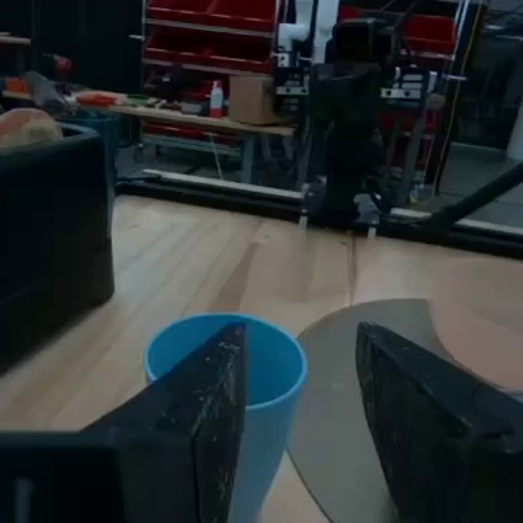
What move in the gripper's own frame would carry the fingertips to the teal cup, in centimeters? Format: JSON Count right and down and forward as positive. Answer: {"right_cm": -0.4, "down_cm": 8.1, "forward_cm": 12.3}
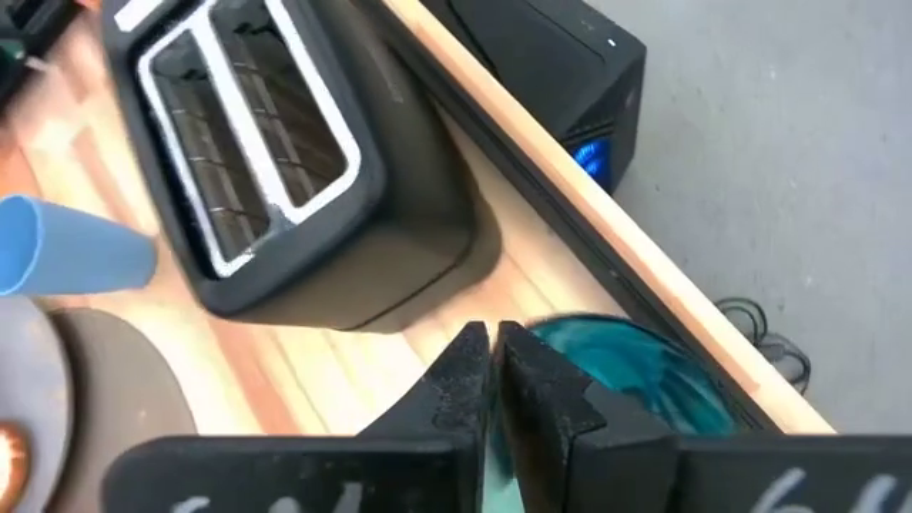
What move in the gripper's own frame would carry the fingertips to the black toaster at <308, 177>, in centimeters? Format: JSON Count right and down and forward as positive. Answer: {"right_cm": -7.8, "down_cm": -1.6, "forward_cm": 11.8}
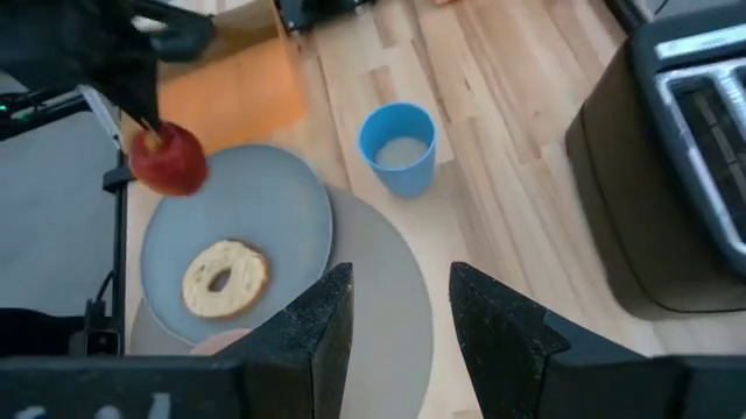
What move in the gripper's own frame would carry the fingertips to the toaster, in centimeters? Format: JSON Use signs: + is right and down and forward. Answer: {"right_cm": 20.2, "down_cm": -1.2, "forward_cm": 18.2}
